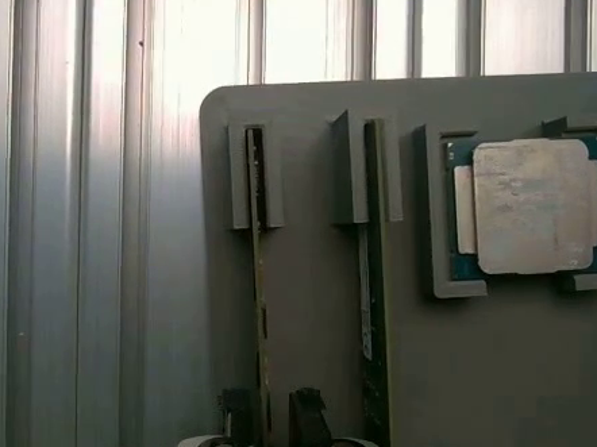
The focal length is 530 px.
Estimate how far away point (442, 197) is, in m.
0.173
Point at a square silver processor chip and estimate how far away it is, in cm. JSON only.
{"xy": [538, 189], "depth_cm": 17.0}
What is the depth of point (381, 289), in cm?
16.3
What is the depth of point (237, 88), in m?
0.184
